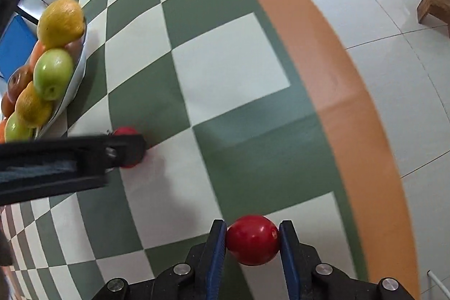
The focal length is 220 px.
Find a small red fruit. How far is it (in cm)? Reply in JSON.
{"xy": [252, 239], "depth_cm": 10.7}
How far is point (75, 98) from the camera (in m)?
0.19
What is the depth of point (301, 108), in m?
0.14
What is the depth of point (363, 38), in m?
0.70
